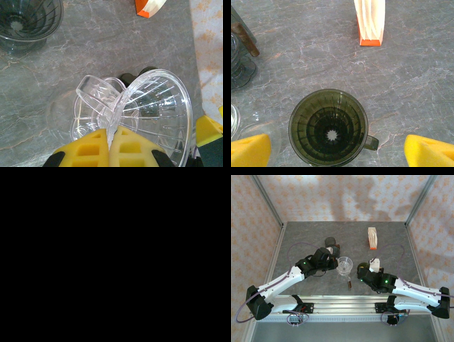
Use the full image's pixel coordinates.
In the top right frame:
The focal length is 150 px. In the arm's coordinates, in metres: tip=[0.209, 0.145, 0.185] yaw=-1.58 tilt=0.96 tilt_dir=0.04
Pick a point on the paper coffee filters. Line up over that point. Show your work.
Paper coffee filters: pixel (369, 18)
Spot straight below the gripper: (343, 154)
Error right in the image ≈ 0.064 m
Error up in the image ≈ 0.272 m
Image right, in the arm's axes = (cos(yaw), sin(yaw)) = (cos(-1.58), sin(-1.58)) = (-0.009, -1.000)
Image up, in the arm's axes = (-sin(yaw), cos(yaw)) = (1.000, -0.009)
Move = error right × image right + error up × image up = 0.064 × (-0.009, -1.000) + 0.272 × (1.000, -0.009) = (0.271, -0.066) m
New position = tip + move = (0.209, 0.145) + (0.271, -0.066) = (0.480, 0.079) m
Distance to move = √(0.271² + (-0.066)²) = 0.279 m
Lined up already (within 0.02 m)? 0.279 ≥ 0.02, so no
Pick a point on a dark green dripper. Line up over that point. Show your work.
Dark green dripper: pixel (328, 127)
Spot straight below the gripper: (343, 154)
Error right in the image ≈ -0.028 m
Error up in the image ≈ 0.050 m
Image right, in the arm's axes = (cos(yaw), sin(yaw)) = (cos(-1.58), sin(-1.58)) = (-0.009, -1.000)
Image up, in the arm's axes = (-sin(yaw), cos(yaw)) = (1.000, -0.009)
Move = error right × image right + error up × image up = -0.028 × (-0.009, -1.000) + 0.050 × (1.000, -0.009) = (0.050, 0.028) m
New position = tip + move = (0.209, 0.145) + (0.050, 0.028) = (0.259, 0.173) m
Distance to move = √(0.050² + 0.028²) = 0.057 m
Lined up already (within 0.02 m)? 0.057 ≥ 0.02, so no
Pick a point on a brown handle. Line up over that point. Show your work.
Brown handle: pixel (244, 39)
Spot straight below the gripper: (343, 154)
Error right in the image ≈ -0.203 m
Error up in the image ≈ 0.220 m
Image right, in the arm's axes = (cos(yaw), sin(yaw)) = (cos(-1.58), sin(-1.58)) = (-0.009, -1.000)
Image up, in the arm's axes = (-sin(yaw), cos(yaw)) = (1.000, -0.009)
Move = error right × image right + error up × image up = -0.203 × (-0.009, -1.000) + 0.220 × (1.000, -0.009) = (0.222, 0.201) m
New position = tip + move = (0.209, 0.145) + (0.222, 0.201) = (0.431, 0.346) m
Distance to move = √(0.222² + 0.201²) = 0.299 m
Lined up already (within 0.02 m)? 0.299 ≥ 0.02, so no
